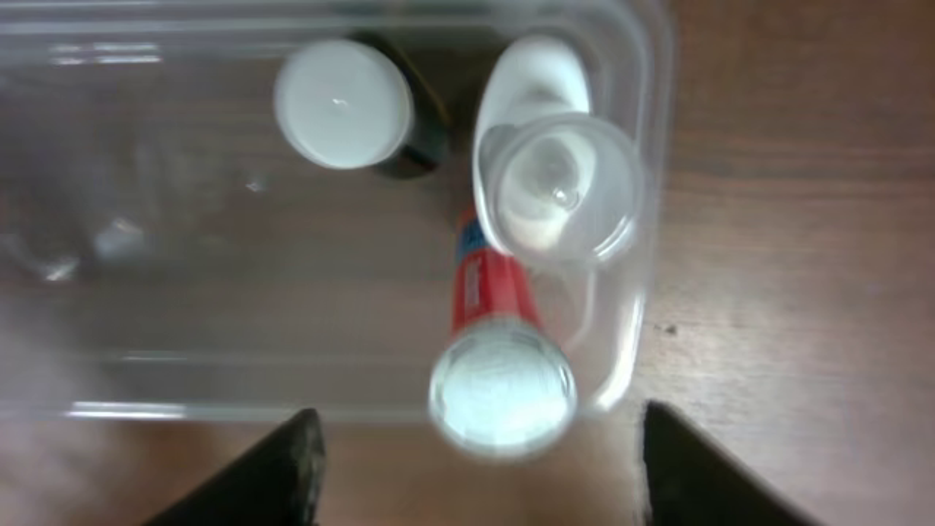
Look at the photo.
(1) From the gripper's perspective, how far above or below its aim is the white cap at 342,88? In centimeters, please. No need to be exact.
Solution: up 6cm
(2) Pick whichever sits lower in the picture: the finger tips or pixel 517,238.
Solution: the finger tips
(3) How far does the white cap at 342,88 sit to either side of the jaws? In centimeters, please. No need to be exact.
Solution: left 3cm
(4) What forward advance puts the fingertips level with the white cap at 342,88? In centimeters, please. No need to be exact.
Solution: about 5cm
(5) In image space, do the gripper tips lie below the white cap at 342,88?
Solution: yes
